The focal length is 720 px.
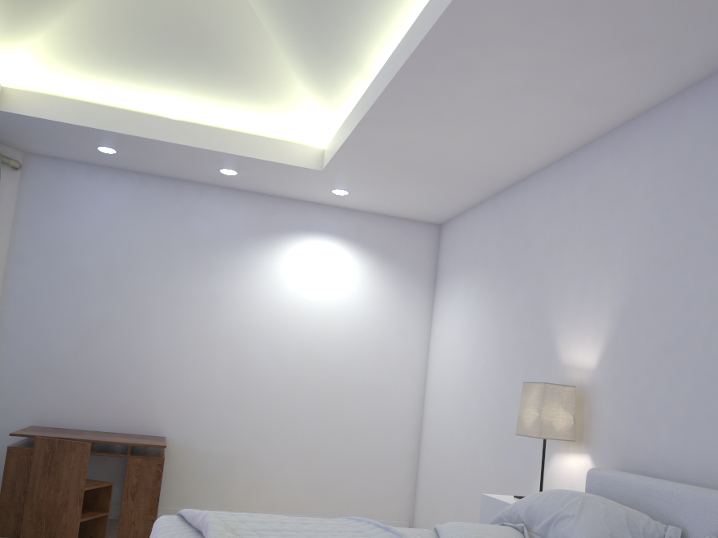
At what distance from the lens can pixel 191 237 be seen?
544 centimetres

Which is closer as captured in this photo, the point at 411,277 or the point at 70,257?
the point at 70,257

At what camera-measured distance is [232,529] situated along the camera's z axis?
2289 millimetres

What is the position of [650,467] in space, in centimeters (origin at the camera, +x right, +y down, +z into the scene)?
(124, 84, 300)

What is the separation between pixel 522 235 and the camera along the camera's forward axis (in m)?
4.51

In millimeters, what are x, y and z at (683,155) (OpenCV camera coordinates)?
(1404, -491, 3153)

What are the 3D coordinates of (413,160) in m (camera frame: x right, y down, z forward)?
(0.34, -0.66, 4.52)

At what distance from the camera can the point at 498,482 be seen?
4.29 meters

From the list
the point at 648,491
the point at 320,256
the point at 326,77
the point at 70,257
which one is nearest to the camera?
the point at 648,491

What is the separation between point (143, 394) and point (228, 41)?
98.6 inches

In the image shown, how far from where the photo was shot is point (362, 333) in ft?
18.6

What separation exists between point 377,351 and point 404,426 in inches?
24.9

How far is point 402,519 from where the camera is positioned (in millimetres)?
5535

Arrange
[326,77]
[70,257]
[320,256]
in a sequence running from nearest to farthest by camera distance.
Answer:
[326,77]
[70,257]
[320,256]

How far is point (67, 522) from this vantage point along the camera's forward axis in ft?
13.0

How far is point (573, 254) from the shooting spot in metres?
3.89

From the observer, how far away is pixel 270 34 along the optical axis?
440cm

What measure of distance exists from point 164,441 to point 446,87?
9.62 ft

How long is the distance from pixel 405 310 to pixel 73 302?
2.49 m

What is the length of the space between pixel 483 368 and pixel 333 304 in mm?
1412

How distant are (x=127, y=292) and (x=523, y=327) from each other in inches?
112

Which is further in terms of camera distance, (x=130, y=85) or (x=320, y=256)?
(x=320, y=256)
